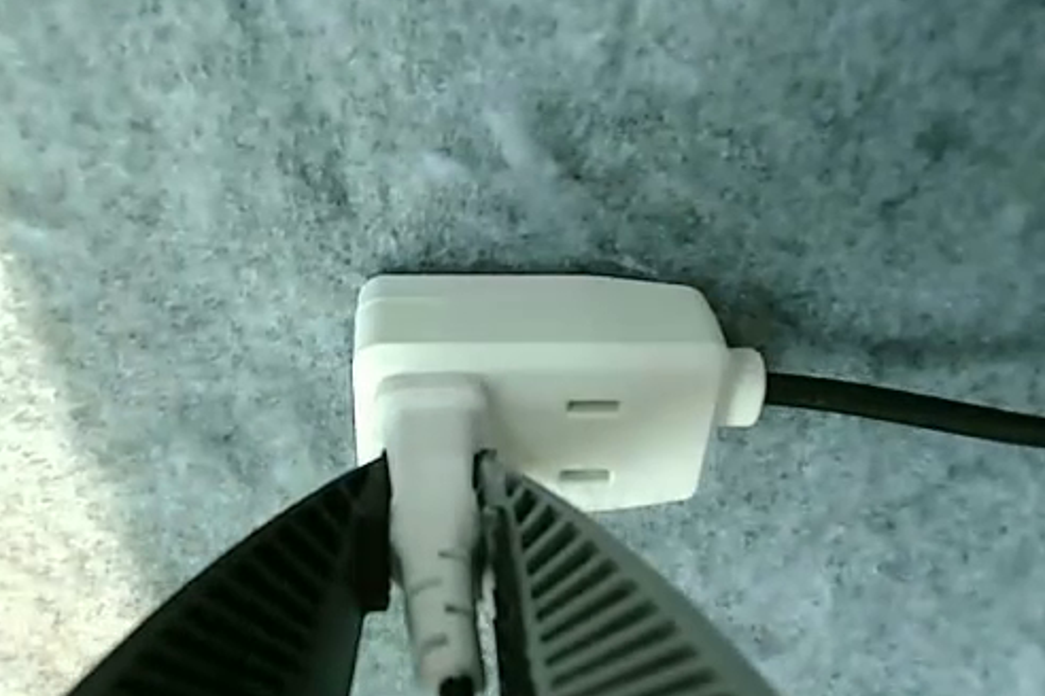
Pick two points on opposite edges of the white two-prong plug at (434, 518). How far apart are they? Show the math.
Physical span ≈ 3.8 cm
Edge pixels: (434, 378), (434, 686)
Apparent span = 686 − 378 = 308 px
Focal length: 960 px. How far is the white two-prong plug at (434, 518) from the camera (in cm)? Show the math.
Depth = focal length × physical span / apparent span = 960 × 3.8 / 308 = 11.8 cm
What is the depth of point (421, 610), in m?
0.11
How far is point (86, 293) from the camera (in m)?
0.13
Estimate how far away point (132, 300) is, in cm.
13.2
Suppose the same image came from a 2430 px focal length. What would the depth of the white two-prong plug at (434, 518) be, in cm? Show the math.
Depth = focal length × physical span / apparent span = 2430 × 3.8 / 308 = 30.0 cm
